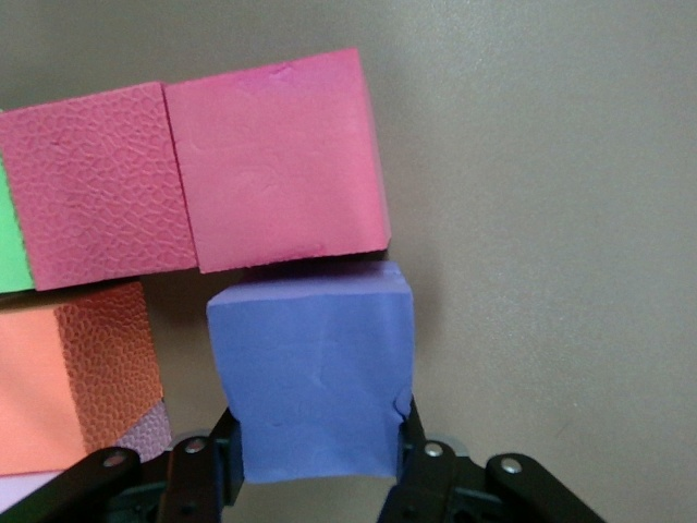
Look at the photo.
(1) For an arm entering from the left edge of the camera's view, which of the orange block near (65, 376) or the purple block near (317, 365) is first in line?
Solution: the orange block
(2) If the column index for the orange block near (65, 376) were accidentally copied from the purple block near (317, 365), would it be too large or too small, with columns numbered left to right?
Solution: too large
